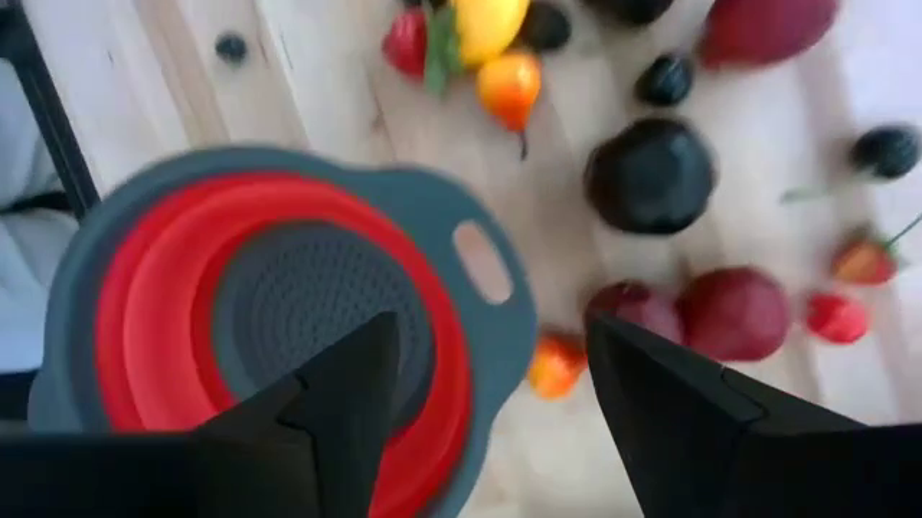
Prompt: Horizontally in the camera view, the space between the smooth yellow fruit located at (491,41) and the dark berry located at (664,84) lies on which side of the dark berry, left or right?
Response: Left.

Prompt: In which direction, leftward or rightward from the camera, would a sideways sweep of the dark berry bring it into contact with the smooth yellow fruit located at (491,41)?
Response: Leftward.

